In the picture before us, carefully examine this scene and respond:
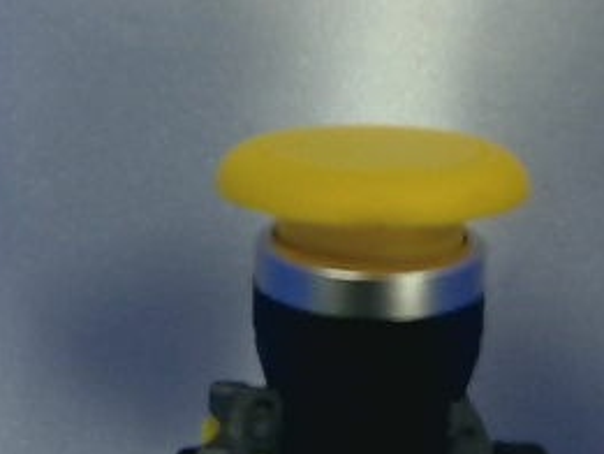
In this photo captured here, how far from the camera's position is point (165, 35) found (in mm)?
177

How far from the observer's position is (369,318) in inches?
5.24

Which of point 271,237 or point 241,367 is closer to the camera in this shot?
point 271,237

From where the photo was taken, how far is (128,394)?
19.0cm

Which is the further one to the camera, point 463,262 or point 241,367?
point 241,367

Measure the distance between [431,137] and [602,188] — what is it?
3.4 centimetres

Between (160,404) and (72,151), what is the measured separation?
1.83 inches

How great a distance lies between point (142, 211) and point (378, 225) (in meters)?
0.059

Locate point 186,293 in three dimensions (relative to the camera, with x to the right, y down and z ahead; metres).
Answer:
(-0.020, 0.011, 0.186)

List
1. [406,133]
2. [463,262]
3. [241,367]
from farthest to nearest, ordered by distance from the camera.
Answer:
[241,367], [406,133], [463,262]

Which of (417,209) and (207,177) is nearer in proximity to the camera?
(417,209)

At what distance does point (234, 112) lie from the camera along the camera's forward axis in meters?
0.180

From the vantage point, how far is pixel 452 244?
142 millimetres

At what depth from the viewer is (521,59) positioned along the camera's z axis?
178mm

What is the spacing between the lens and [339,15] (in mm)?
176

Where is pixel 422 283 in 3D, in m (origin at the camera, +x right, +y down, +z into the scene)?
(0.015, 0.007, 0.134)

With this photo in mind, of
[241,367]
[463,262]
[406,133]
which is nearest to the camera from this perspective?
[463,262]

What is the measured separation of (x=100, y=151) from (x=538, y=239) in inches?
2.97

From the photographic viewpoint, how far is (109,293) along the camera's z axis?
0.612ft

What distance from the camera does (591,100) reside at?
0.587 ft

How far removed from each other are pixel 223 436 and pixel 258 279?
2.1cm

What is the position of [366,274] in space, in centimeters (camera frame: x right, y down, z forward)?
(0.8, 0.6, 13.3)

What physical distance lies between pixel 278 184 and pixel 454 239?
0.079ft
